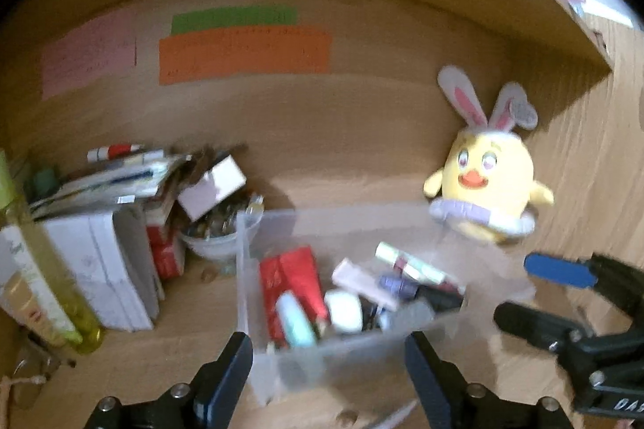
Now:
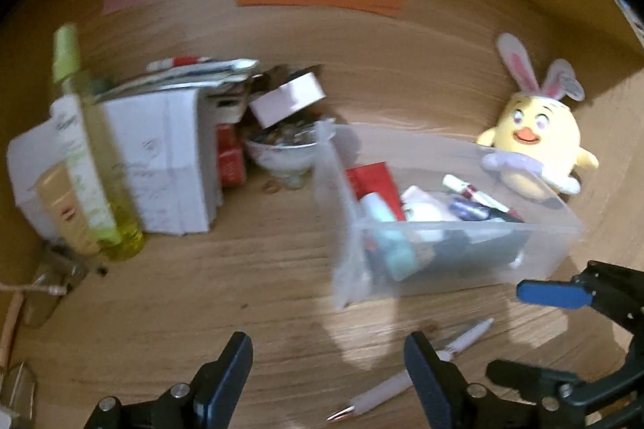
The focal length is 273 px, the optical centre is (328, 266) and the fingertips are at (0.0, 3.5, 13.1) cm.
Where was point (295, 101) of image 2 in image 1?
[218, 190]
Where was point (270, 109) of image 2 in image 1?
[196, 201]
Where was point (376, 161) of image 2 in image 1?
[300, 246]
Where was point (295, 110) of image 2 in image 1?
[219, 200]
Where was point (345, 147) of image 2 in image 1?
[269, 235]
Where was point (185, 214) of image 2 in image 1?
[130, 315]
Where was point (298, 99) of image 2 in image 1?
[221, 187]
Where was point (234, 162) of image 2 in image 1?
[168, 259]
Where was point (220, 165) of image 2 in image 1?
[156, 263]
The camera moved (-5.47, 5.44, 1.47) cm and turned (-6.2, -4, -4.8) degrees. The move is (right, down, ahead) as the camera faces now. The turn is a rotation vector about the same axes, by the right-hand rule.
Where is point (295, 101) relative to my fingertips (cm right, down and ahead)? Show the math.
In image 1: (218, 190)
Lens distortion: too large to triangulate
Depth ~ 24.4 cm
Right of the camera ~ -3.5 cm
Down from the camera ~ -17.1 cm
From the fingertips = (right, down, depth) - fingertips = (-3.5, -17.1, 24.4) - (0.0, 3.5, 13.1) = (-3.5, -20.6, 11.3) cm
Is that point where the fingertips would close? no
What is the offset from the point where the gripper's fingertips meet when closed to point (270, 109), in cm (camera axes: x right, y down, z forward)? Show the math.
In image 1: (196, 201)
Lens distortion: too large to triangulate
Depth ~ 24.1 cm
Right of the camera ~ -5.9 cm
Down from the camera ~ -16.1 cm
From the fingertips = (right, down, depth) - fingertips = (-5.9, -16.1, 24.1) - (0.0, 3.5, 13.1) = (-5.9, -19.6, 11.0) cm
Is that point where the fingertips would close? no
